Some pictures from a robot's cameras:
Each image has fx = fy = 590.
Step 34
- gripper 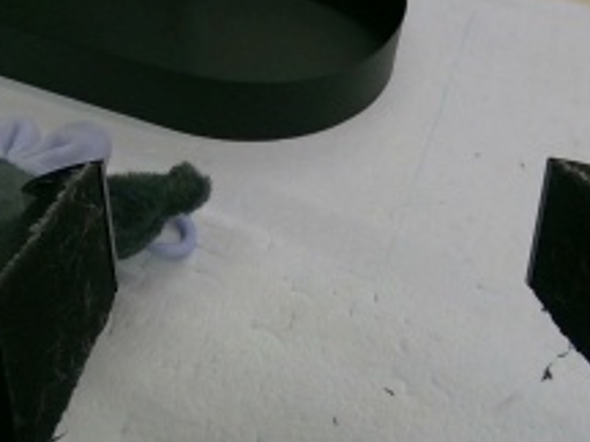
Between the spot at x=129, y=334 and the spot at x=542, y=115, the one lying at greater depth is the spot at x=542, y=115.
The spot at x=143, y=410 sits 7 inches from the camera.
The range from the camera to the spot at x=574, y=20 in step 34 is 13 inches.
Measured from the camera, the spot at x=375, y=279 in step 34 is 8 inches away.
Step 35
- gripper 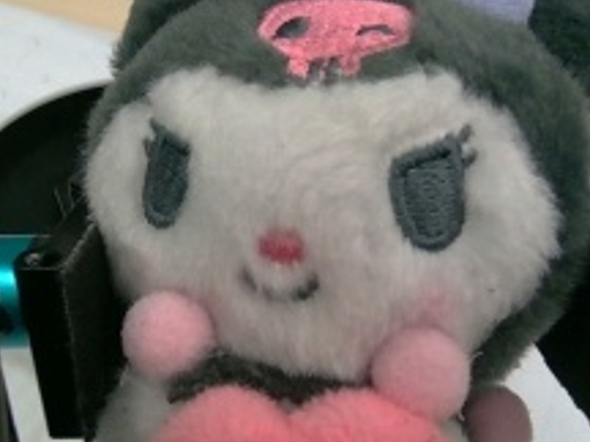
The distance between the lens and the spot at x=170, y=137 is 3 inches.
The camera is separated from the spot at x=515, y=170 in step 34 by 10 inches.
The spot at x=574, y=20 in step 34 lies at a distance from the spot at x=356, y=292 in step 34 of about 9 inches.
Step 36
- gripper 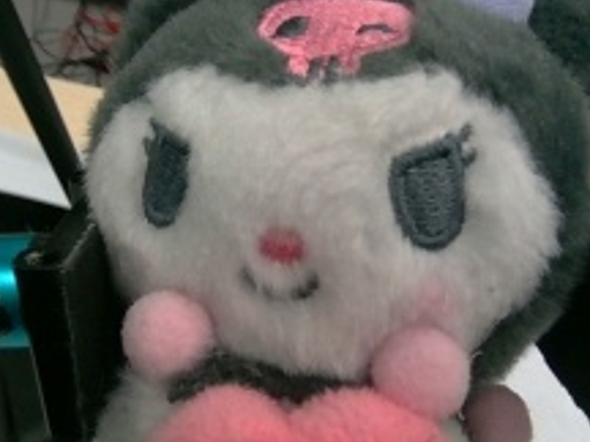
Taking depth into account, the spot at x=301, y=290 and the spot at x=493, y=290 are 1 inch apart.
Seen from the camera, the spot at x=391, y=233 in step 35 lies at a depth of 3 inches.
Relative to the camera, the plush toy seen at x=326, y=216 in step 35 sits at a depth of 3 inches.
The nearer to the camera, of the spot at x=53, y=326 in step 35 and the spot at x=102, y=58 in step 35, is the spot at x=53, y=326 in step 35.
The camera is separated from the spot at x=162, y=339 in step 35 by 3 inches.
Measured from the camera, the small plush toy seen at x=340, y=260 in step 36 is 3 inches away.
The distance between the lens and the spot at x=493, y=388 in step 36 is 3 inches.
